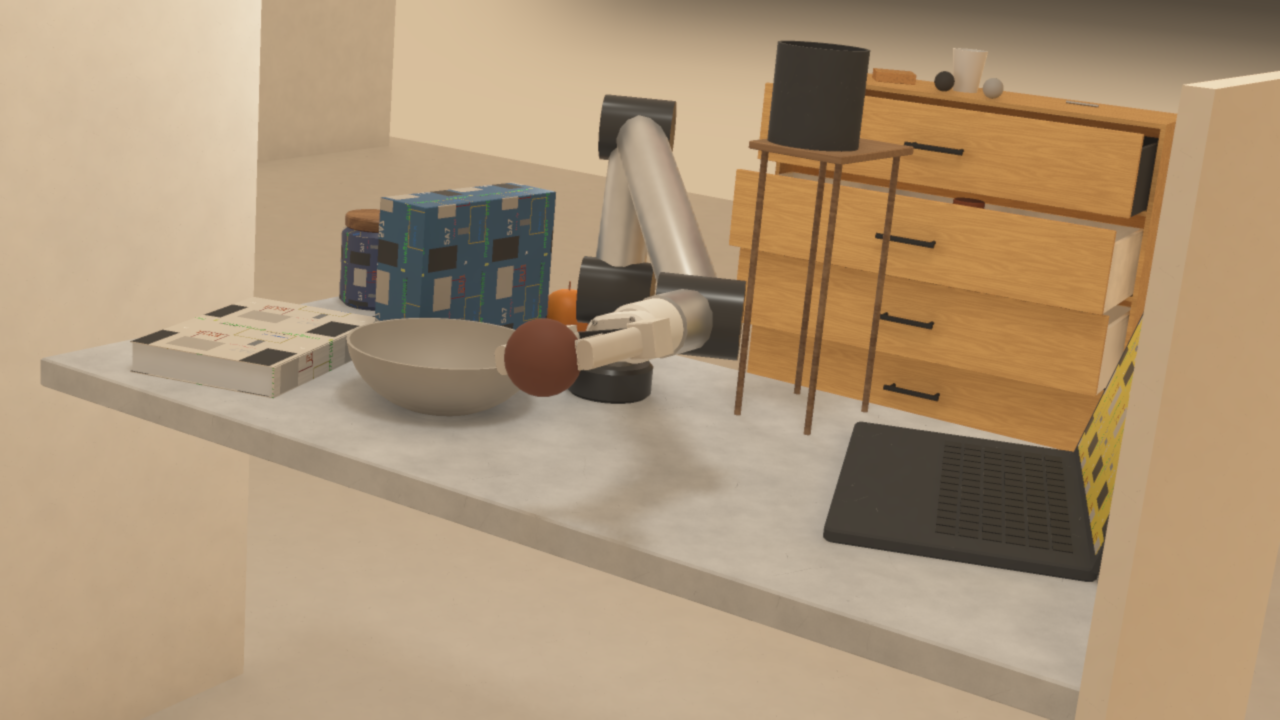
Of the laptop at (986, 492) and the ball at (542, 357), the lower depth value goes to the ball.
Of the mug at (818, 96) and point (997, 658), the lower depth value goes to point (997, 658).
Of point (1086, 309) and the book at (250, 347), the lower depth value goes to the book at (250, 347).
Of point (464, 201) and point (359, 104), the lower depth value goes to point (464, 201).
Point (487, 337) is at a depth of 171 cm.
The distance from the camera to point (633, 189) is 160 cm.
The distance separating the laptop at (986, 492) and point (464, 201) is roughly 62 cm.
